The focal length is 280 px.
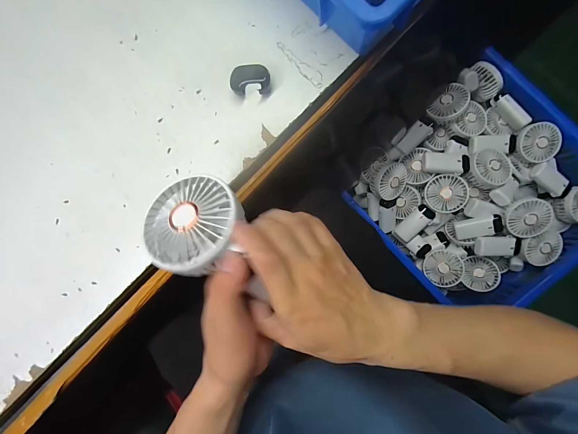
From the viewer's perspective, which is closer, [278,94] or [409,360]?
[409,360]

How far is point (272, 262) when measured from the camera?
20.9 cm

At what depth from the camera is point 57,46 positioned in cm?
36.6

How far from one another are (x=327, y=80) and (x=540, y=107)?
2.112 ft

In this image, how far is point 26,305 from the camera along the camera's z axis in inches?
13.94

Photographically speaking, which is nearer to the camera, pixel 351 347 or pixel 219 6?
pixel 351 347

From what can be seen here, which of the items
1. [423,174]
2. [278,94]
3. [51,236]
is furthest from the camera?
[423,174]

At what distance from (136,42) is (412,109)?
67.7 cm

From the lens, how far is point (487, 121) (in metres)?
0.715

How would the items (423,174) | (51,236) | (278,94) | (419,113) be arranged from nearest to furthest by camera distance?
(278,94) → (51,236) → (423,174) → (419,113)

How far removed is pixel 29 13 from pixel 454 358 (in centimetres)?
63.2

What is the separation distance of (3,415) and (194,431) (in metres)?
0.324

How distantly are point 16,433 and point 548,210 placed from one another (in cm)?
102.1

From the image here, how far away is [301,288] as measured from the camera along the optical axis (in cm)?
20.8

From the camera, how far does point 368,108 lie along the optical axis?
2.380 feet

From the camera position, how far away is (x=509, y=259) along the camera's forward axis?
2.369ft

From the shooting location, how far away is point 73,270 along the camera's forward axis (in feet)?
1.134

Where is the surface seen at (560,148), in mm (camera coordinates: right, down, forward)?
(647, -164, 664)

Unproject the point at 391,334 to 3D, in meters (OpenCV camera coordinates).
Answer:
(0.083, 0.096, 0.227)

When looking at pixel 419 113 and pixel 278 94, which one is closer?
pixel 278 94

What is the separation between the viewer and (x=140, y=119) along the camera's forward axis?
1.110 feet

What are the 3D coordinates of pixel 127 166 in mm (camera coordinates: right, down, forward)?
(-198, -62, 343)

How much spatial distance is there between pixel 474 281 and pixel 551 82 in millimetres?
1066
